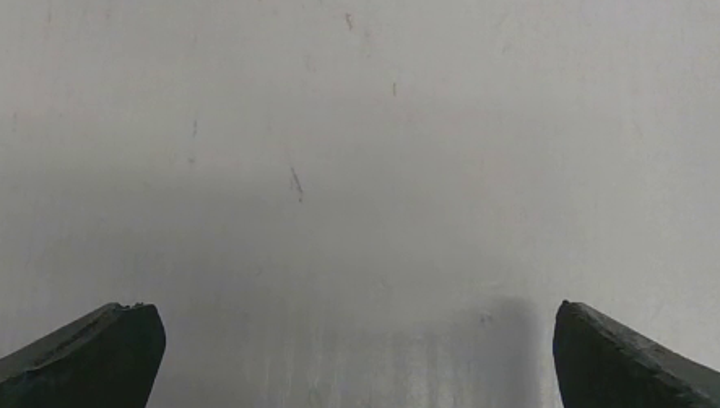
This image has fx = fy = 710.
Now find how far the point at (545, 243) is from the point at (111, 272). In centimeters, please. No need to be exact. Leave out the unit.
11
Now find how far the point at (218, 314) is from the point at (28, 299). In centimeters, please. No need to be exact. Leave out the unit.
5
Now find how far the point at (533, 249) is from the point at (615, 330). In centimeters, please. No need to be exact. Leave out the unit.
6
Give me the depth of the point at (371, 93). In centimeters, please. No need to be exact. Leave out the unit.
20
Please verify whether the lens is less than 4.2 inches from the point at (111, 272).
No.
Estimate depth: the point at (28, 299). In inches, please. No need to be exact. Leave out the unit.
7
